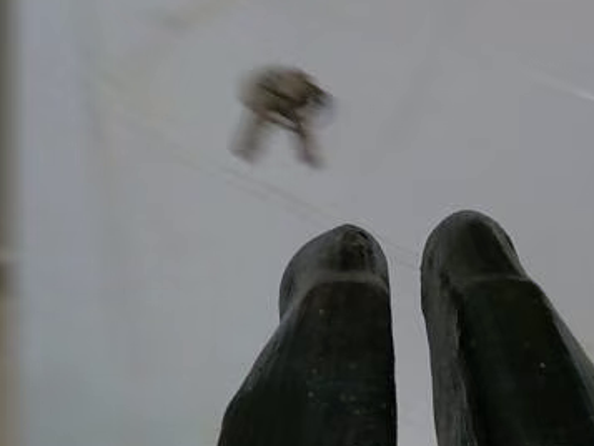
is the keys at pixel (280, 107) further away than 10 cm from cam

yes

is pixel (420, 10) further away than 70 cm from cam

no

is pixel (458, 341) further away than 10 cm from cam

no

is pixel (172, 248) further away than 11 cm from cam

yes

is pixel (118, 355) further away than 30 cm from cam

no

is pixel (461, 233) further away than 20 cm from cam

no

